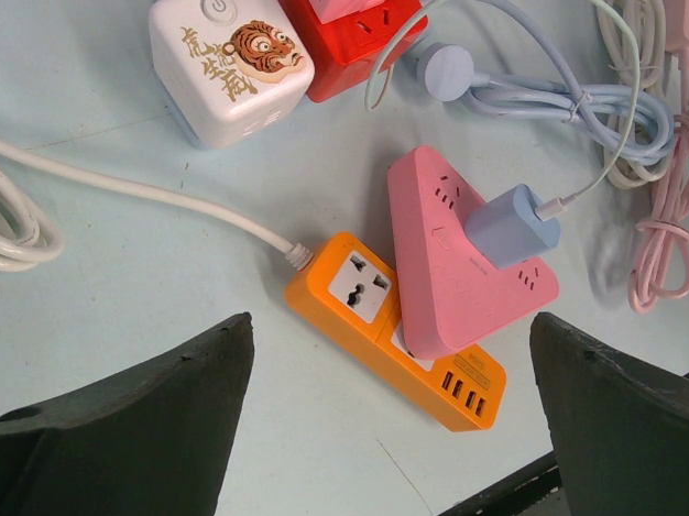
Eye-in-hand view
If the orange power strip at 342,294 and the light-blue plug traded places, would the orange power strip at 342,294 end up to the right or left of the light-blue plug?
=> right
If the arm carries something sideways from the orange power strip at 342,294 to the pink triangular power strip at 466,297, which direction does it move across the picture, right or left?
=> right
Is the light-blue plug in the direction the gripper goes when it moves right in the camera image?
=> yes
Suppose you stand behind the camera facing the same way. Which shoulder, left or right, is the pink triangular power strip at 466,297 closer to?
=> right
